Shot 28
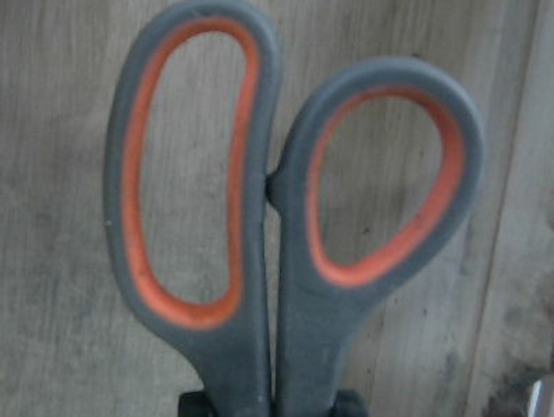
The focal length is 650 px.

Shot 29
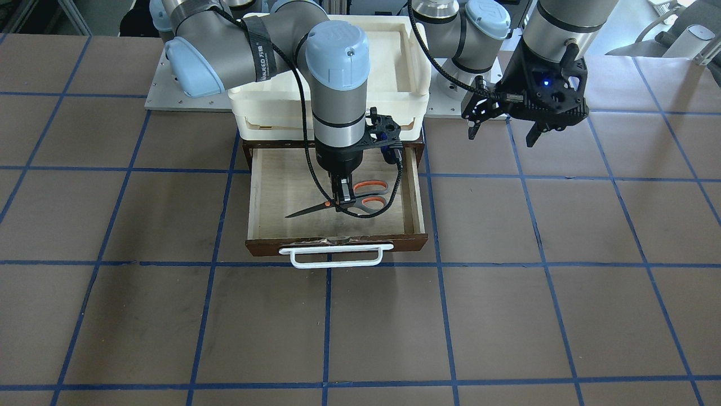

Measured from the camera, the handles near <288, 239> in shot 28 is 0.14m away.
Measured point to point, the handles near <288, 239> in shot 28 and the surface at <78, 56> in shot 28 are 0.09m apart.
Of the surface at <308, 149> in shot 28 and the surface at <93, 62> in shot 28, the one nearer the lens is the surface at <308, 149> in shot 28.
